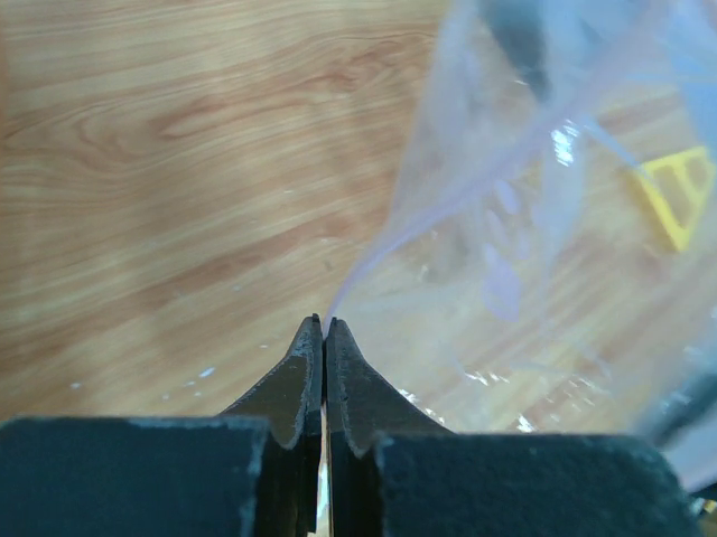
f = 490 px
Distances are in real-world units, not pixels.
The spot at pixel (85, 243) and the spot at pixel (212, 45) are 15 centimeters apart.
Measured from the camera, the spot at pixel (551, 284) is 42 centimeters away.
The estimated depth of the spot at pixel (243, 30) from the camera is 33 centimeters.
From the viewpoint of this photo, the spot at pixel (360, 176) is 35 centimeters away.
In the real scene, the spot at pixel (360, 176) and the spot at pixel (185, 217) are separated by 13 centimeters, point to point.
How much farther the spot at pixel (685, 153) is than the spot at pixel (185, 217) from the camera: 25 centimeters.
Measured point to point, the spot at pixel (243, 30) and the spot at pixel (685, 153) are 48 centimeters apart.
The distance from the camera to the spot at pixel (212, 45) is 31 centimeters.
